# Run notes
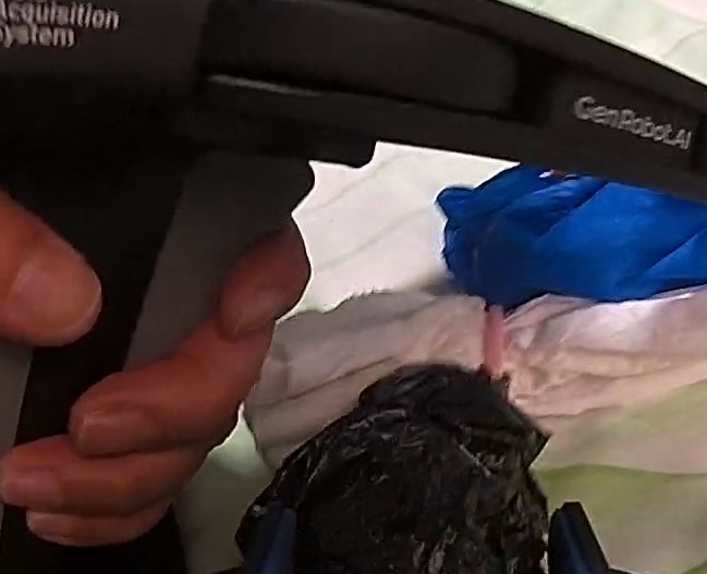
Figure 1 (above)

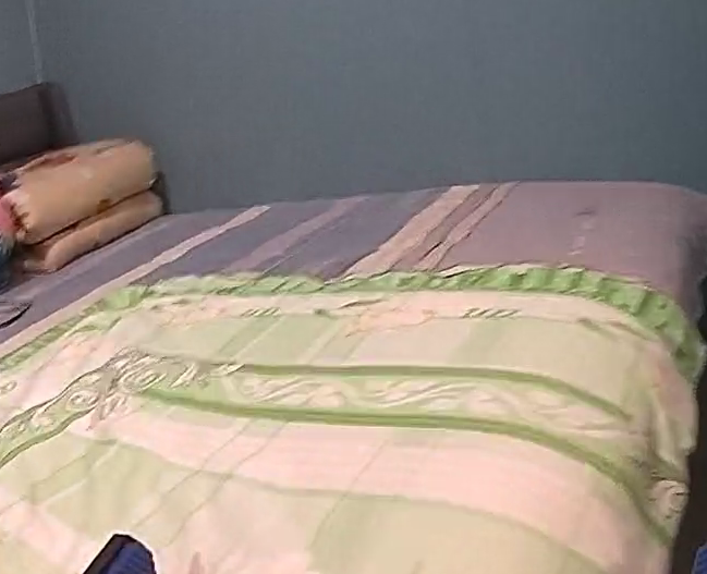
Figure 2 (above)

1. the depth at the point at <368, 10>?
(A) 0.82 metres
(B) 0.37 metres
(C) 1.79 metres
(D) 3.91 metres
(C)
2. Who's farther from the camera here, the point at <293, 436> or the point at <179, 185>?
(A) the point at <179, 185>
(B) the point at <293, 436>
(A)
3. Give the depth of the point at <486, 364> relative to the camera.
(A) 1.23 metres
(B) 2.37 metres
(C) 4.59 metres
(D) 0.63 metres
(D)
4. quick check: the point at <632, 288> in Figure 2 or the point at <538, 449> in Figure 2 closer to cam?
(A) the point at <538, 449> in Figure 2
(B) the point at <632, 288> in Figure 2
(A)
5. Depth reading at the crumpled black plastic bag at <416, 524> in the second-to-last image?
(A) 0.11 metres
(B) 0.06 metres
(A)
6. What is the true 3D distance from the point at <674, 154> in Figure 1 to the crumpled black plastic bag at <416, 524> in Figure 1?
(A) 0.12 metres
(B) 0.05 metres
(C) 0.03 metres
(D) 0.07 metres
(D)
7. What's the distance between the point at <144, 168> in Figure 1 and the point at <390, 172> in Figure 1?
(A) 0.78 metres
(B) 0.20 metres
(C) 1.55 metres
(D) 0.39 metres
(B)
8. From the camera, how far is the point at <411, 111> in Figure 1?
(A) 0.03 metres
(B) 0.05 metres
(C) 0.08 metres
(C)
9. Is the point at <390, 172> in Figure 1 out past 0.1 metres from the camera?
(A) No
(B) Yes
(B)
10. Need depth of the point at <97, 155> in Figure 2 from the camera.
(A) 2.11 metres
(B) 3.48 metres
(A)
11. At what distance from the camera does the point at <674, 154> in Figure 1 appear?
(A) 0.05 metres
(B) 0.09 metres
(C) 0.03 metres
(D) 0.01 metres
(B)
